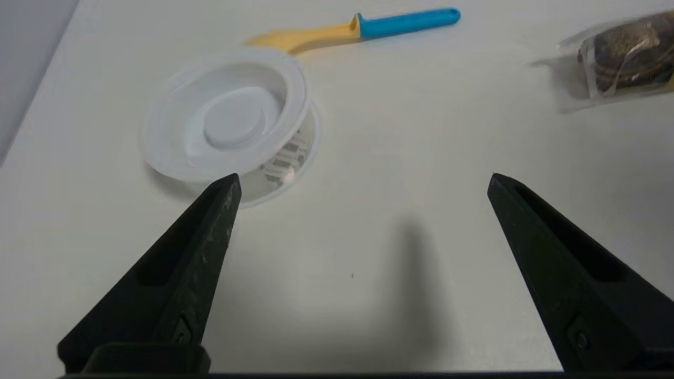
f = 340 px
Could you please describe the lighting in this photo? The lighting is soft and fairly even, with a faint blurred shadow on the tabletop between the gripper fingers.
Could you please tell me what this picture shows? Two black gripper fingers reach over a pale tabletop that holds a round white plastic item resting on a clear base, a yellow utensil with a blue handle, and a dark item in clear packaging.
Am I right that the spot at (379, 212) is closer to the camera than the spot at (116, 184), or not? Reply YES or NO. YES
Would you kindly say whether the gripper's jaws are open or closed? Open
